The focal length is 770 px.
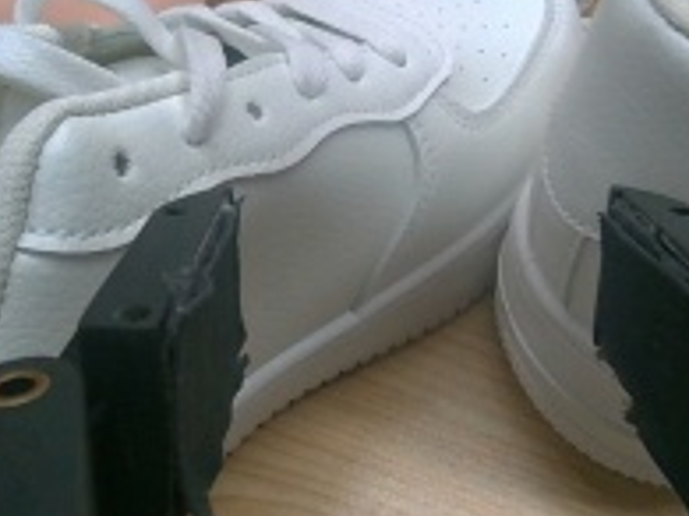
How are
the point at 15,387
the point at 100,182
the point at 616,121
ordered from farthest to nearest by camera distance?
the point at 616,121, the point at 100,182, the point at 15,387

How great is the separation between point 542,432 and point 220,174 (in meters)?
0.105

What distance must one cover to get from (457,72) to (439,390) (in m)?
0.079

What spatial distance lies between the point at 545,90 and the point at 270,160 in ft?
0.291

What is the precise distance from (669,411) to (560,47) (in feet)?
0.453

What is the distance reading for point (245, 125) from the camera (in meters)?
0.133

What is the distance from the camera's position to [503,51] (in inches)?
7.51

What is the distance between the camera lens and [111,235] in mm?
112

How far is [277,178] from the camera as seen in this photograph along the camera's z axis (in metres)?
0.138

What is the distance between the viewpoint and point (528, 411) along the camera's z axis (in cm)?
19.0

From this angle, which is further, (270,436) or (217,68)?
(270,436)

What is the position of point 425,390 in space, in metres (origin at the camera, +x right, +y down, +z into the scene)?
(0.021, 0.033, 0.196)

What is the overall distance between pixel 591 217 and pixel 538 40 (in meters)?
0.075

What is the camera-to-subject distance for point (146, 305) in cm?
7.4

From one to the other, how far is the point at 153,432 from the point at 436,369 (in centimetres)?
13.4

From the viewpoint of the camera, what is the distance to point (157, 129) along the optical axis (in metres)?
0.120

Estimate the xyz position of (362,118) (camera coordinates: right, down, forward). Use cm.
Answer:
(0.4, -2.8, 15.4)

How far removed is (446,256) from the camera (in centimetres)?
18.4

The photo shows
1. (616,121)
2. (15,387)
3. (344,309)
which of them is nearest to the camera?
(15,387)

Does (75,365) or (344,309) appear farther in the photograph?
(344,309)

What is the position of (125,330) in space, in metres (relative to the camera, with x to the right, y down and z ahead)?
(-0.020, 0.006, 0.071)

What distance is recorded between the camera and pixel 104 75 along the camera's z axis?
5.00 inches

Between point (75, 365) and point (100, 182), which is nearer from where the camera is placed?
point (75, 365)
